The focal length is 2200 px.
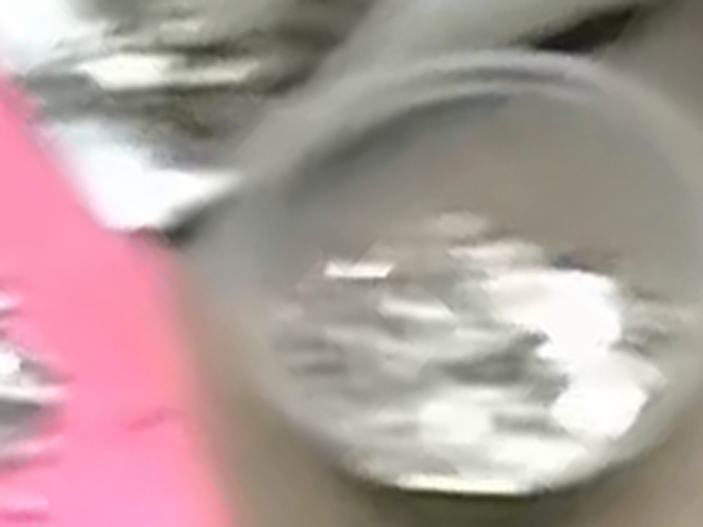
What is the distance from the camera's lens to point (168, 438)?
1.542ft

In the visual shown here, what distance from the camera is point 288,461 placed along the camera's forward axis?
45.8cm

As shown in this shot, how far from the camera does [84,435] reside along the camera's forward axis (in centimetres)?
47.7

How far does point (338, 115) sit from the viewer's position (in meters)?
0.49

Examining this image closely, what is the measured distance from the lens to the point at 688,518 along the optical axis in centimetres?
44.9

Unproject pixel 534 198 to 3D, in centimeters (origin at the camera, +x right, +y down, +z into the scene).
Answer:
(4.1, -1.5, 49.7)

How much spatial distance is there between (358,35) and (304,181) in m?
0.04

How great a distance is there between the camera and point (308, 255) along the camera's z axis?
485 mm

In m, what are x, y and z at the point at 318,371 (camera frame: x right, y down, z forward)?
(-0.007, 0.023, 0.470)

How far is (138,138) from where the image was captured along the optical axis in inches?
20.74

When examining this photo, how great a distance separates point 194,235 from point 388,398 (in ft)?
0.22

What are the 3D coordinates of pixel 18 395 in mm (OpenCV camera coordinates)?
(-72, 29, 485)

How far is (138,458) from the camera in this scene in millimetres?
469

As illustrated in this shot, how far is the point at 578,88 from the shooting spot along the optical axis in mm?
511
